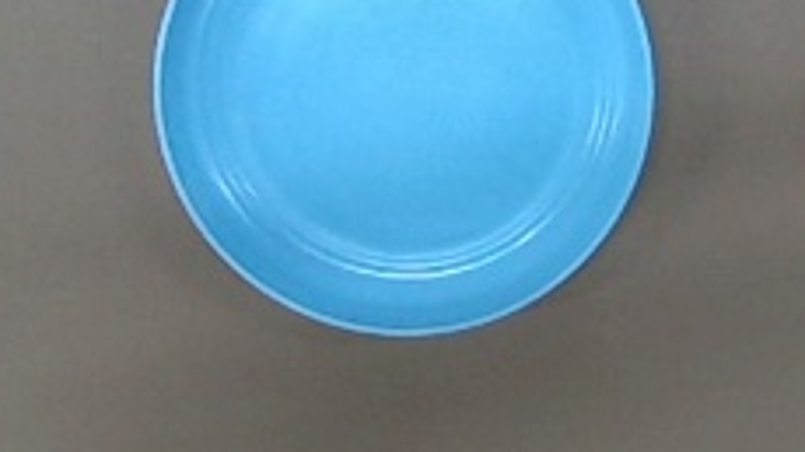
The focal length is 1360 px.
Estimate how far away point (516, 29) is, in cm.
55.0
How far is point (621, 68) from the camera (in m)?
0.541
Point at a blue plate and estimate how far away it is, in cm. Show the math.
Location: (404, 85)
Opposite edges: (155, 89), (652, 89)
Span in pixels = 652 − 155 = 497 px
Physical span ≈ 19.7 cm
Depth = focal length × physical span / span in pixels = 1360 × 19.7 / 497 = 53.9 cm
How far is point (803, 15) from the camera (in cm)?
55.9
